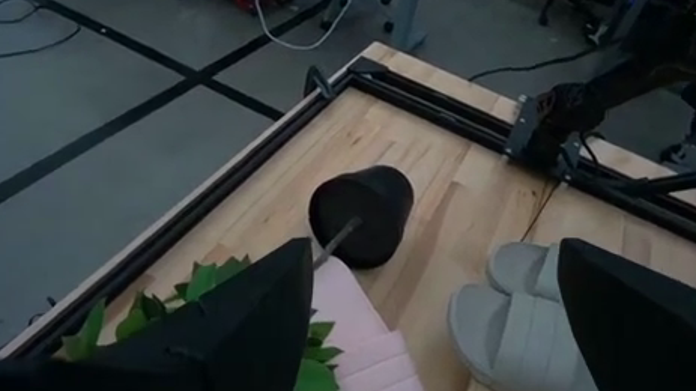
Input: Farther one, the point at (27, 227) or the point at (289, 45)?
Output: The point at (289, 45), by depth.
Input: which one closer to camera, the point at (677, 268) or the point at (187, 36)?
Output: That would be the point at (677, 268).
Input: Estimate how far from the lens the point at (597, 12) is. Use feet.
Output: That's 11.8 ft.
